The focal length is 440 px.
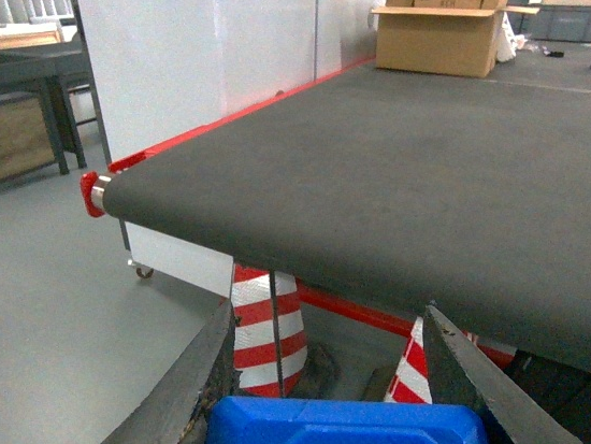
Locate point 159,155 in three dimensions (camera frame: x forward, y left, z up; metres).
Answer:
(0.922, 0.291, 0.143)

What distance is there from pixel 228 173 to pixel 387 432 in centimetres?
79.7

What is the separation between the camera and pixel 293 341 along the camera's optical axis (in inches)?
45.95

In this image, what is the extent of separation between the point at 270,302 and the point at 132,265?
3.091 feet

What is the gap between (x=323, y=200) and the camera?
2.406 ft

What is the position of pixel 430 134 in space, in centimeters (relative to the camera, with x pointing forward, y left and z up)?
(103.3, -32.3, 21.0)

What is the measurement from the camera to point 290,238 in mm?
656

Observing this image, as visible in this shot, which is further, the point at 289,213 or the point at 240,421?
the point at 289,213

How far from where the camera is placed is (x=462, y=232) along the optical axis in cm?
64.0

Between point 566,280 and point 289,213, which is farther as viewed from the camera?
point 289,213

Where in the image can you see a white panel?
[201,41]

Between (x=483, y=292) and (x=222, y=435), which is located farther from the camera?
(x=483, y=292)

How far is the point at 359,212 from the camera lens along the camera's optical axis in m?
0.694

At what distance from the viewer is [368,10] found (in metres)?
1.932

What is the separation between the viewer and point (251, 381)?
3.821 feet

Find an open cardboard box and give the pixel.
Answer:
(443, 37)

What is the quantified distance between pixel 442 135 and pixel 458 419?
3.404 feet

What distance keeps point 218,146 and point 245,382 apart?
642 millimetres

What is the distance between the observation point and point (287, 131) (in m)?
1.052
